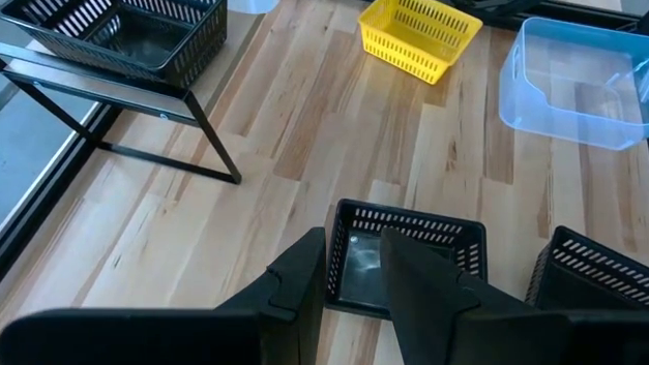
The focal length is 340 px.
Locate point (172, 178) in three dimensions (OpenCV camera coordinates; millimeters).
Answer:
(-193, -5, 425)

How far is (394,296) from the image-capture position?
0.089 m

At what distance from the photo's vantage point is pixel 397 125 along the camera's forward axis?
0.468 metres

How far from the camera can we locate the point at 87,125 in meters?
0.435

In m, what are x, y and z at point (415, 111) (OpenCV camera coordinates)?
(0.131, -0.102, 0.480)

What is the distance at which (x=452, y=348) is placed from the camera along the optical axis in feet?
0.196

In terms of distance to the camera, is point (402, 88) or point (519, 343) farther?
point (402, 88)

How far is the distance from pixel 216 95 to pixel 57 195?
0.264 metres

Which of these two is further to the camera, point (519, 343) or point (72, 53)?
point (72, 53)

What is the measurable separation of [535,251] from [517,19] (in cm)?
39.5

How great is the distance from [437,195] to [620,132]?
256 millimetres

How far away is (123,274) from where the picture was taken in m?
0.370

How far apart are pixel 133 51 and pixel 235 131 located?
6.25 inches

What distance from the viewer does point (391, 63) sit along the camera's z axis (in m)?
0.517

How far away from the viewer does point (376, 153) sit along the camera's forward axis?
1.462ft

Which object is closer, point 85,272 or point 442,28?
point 85,272

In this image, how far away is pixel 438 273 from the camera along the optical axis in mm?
72

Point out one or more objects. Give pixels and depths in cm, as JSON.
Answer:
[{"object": "black basket", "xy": [361, 268], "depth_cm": 37.5}]
